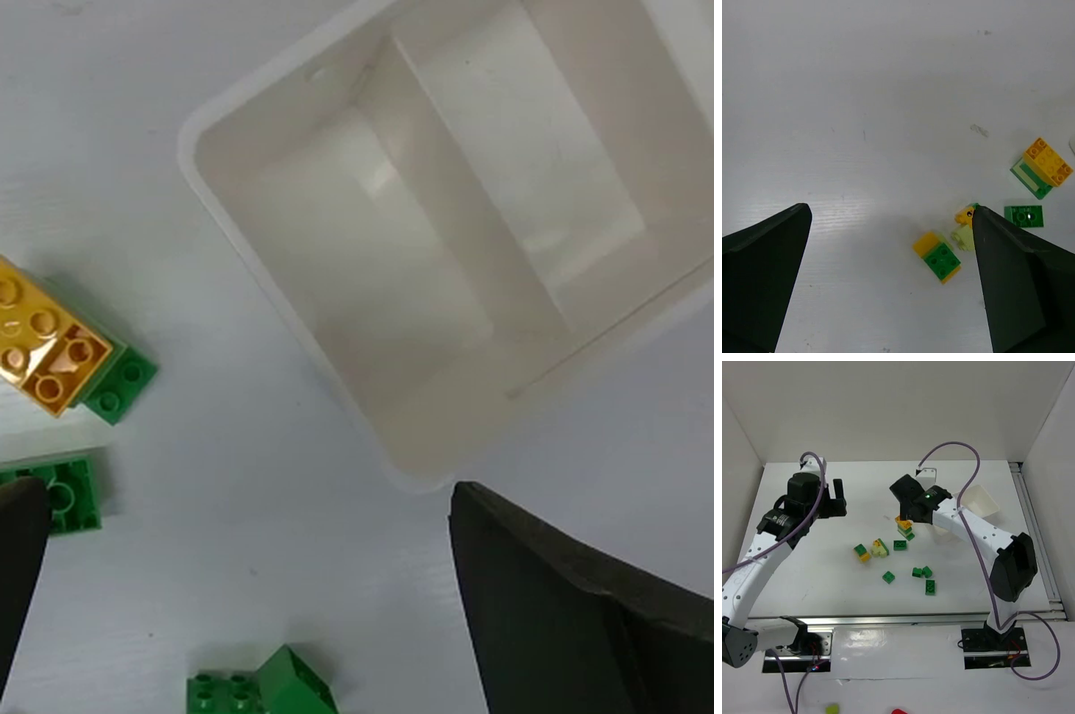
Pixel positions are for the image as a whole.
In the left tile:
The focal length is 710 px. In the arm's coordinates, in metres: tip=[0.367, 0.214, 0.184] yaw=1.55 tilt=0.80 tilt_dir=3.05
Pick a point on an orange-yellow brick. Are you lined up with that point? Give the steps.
Orange-yellow brick: pixel (17, 322)
Going straight down, the gripper lands at: (234, 423)
Offset right in the image ~ -0.075 m
Offset up in the image ~ 0.040 m
Image right, in the arm's axes = (cos(yaw), sin(yaw)) = (cos(1.55), sin(1.55)) = (0.021, 1.000)
Image up, in the arm's axes = (-sin(yaw), cos(yaw)) = (-1.000, 0.021)
Move = offset right * image right + offset up * image up = -0.075 * (0.021, 1.000) + 0.040 * (-1.000, 0.021) = (-0.042, -0.074) m
Goal = tip + move = (0.367, 0.214) + (-0.042, -0.074) = (0.325, 0.140) m
Length of the move = sqrt((-0.042)**2 + (-0.074)**2) = 0.085 m
Lined up (within 0.02 m)? 0.085 >= 0.02, so no
